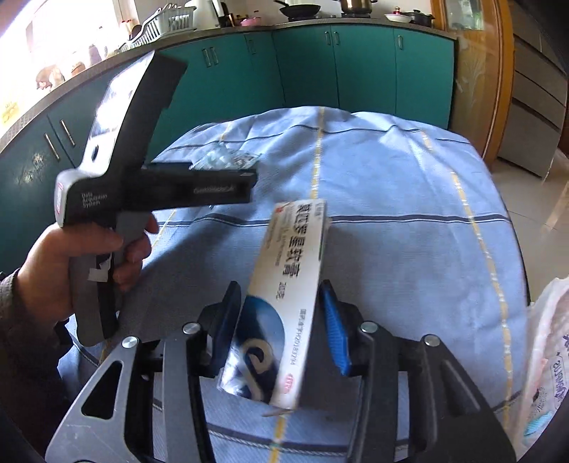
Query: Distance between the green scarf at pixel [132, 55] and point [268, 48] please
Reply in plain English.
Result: This image doesn't seem to have a green scarf in it.
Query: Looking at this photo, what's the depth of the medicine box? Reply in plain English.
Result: It's 10.2 centimeters away.
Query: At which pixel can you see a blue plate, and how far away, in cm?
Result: I can't tell, because I don't see any blue plate.
